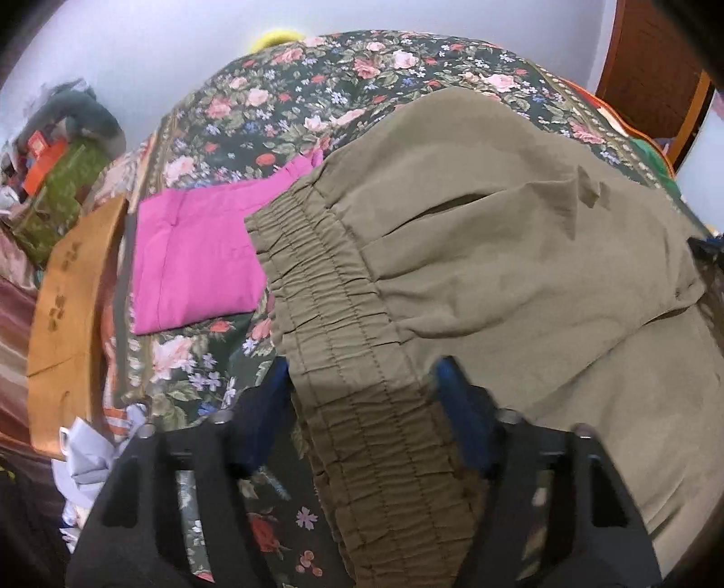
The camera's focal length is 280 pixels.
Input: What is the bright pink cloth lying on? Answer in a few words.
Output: The floral bedspread
Input: How far do you reckon the floral bedspread @ 290,95 is from pixel 514,206? Report lengths in centimeters. Roughly is fine.
Output: 41 centimeters
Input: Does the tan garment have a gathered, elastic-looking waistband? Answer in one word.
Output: Yes
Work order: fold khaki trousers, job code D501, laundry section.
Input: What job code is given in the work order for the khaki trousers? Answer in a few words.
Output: D501
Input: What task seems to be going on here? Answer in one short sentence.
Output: A gripper seems to be handling or folding clothes on a bed.
